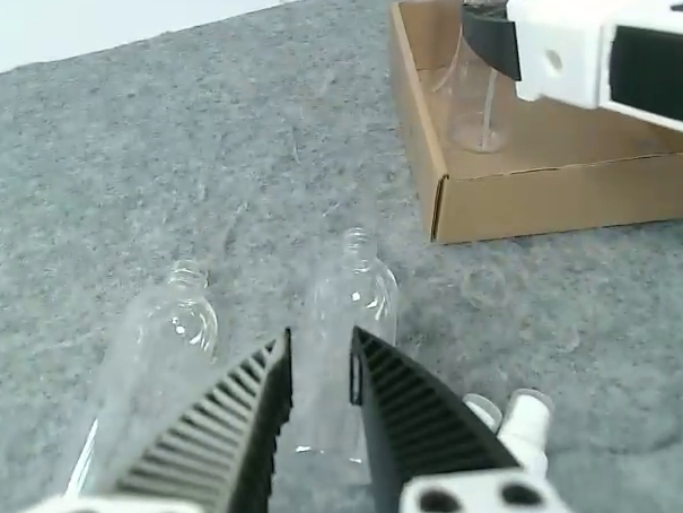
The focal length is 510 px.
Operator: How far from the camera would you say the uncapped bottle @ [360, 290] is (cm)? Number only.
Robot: 28.3
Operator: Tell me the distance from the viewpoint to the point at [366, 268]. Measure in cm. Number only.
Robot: 29.3
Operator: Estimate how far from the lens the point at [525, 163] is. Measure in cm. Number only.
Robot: 34.4
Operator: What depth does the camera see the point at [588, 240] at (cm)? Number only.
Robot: 29.2
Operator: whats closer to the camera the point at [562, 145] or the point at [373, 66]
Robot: point at [562, 145]
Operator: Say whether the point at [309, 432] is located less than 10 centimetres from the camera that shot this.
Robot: no
